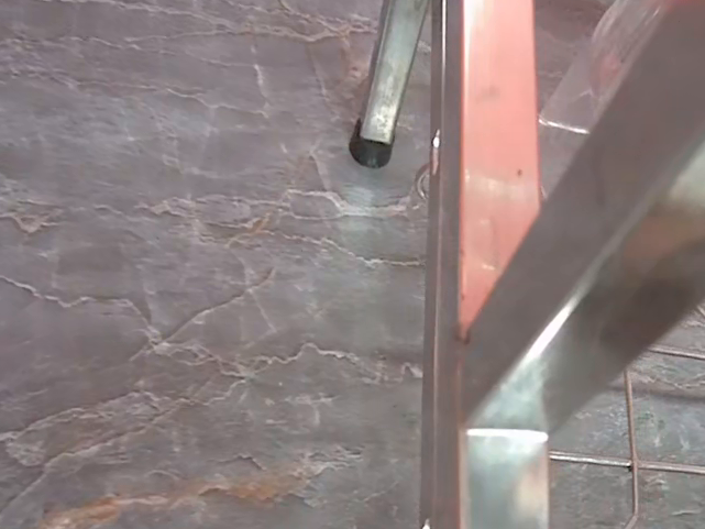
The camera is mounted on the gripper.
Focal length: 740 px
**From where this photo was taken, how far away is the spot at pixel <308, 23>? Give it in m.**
0.326

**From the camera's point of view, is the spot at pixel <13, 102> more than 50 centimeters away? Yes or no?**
No.

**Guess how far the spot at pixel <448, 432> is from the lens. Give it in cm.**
8.4

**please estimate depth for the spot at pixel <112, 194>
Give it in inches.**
10.7

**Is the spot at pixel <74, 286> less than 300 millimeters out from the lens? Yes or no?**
Yes.

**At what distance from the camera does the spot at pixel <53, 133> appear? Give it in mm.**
278

